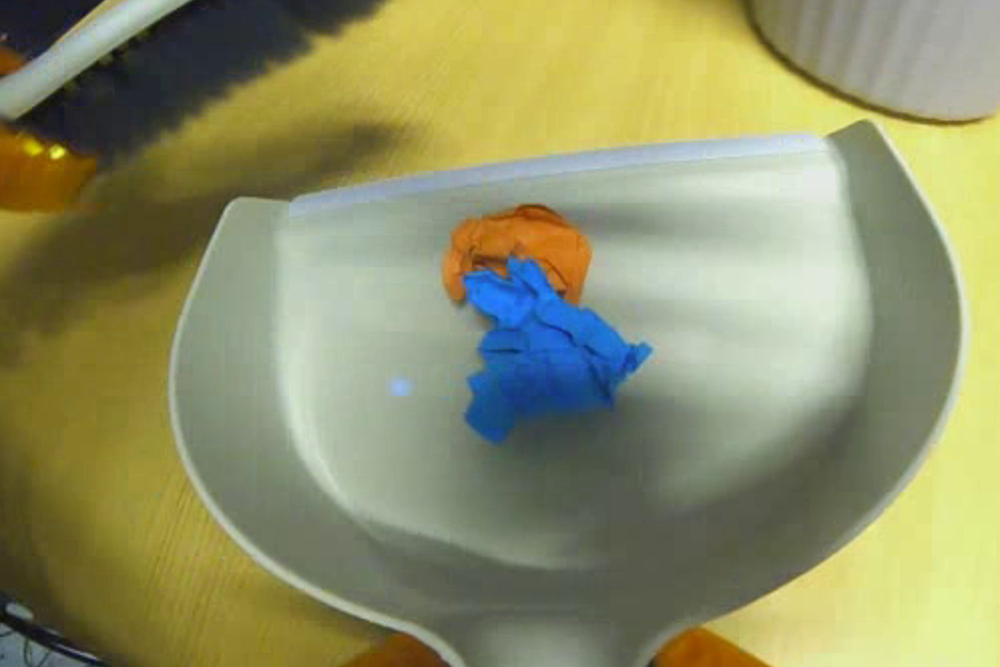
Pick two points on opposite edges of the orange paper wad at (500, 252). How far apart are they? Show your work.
Real span ≈ 4.3 cm
Opposite edges: (447, 252), (591, 254)
Span in the image = √((591 - 447)² + (254 - 252)²) = 144 px
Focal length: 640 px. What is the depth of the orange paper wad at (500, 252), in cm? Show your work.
Distance from the camera = focal length · real span / span in the image = 640 · 4.3 / 144 = 19.1 cm
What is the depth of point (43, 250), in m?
0.309
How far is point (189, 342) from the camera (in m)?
0.158
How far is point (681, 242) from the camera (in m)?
0.180
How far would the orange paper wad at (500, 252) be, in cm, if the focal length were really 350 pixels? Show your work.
Distance from the camera = focal length · real span / span in the image = 350 · 4.3 / 144 = 10.5 cm
